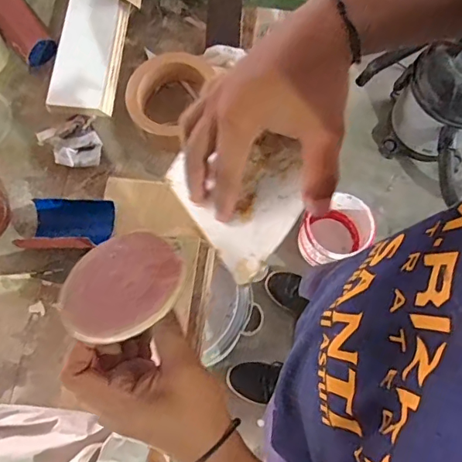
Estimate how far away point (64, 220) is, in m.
0.547
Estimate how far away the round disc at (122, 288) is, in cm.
32.2
